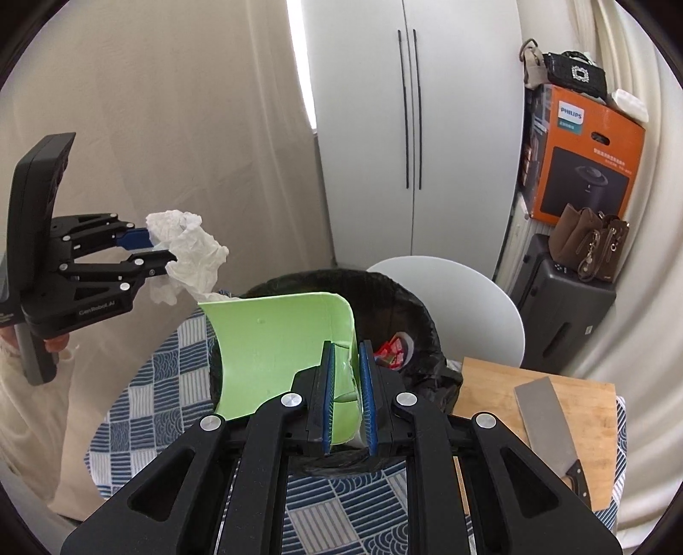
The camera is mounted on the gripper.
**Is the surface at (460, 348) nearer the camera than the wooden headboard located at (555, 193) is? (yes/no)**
wooden headboard not visible

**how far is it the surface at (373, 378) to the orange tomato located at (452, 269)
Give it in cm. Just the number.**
no orange tomato in view

